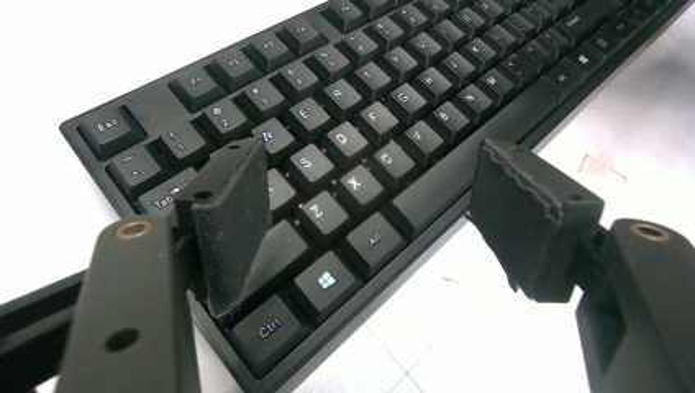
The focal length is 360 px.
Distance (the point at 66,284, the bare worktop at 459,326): 126 mm
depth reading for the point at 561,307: 149 mm
